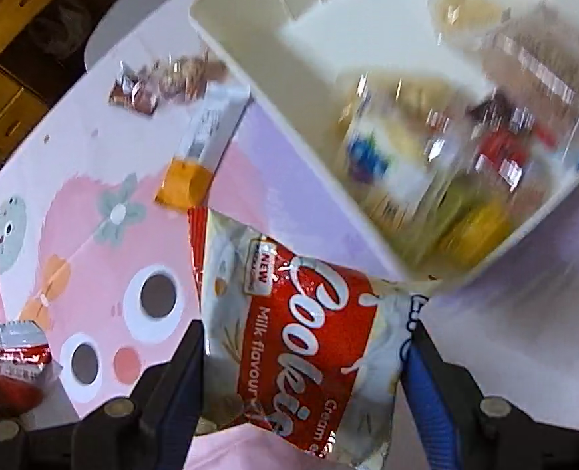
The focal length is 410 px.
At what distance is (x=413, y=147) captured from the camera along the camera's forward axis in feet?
0.76

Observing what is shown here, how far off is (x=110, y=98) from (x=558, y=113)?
45.9 centimetres

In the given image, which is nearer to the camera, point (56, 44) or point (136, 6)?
point (136, 6)

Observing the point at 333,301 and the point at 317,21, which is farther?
the point at 317,21

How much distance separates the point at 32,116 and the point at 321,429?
155.0 cm

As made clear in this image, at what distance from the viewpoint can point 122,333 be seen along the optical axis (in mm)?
341

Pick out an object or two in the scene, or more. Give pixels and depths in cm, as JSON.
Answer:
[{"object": "red-and-white cookie packet", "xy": [305, 337], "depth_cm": 10.1}, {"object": "orange-and-white snack bar", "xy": [205, 143], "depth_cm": 34.4}]

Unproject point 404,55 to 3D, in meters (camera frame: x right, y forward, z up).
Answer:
(0.100, 0.322, 0.157)

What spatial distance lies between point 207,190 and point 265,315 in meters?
0.26

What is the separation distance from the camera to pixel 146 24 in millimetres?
480

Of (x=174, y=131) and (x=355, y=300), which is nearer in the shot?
(x=355, y=300)

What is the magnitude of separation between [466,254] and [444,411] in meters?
0.18

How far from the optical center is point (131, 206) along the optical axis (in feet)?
1.25

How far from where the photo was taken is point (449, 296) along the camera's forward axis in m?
0.26

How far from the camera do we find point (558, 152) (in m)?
0.23

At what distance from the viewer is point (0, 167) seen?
1342mm

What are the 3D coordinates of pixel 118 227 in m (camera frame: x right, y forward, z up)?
(-0.169, 0.379, 0.006)

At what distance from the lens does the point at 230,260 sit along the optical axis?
103 millimetres
